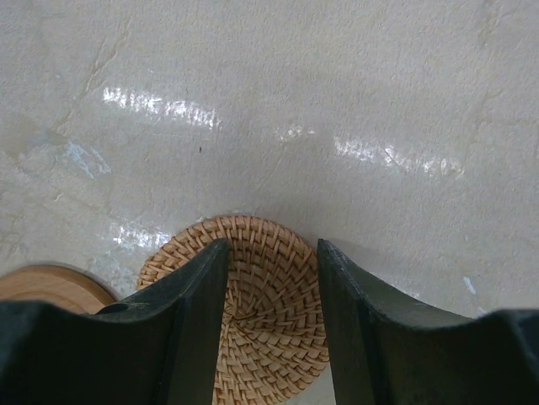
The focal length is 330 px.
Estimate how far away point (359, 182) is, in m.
0.151
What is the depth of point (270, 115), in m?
0.149
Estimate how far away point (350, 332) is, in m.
0.082
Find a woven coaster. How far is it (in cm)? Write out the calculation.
Pixel: (272, 345)
Endpoints: (196, 225), (303, 388)
Apparent size = sqrt((303 - 196)^2 + (388 - 225)^2) = 195 px
Actual size ≈ 9.5 cm
Depth = focal length * actual size / apparent size = 330 * 9.5 / 195 = 16.1 cm
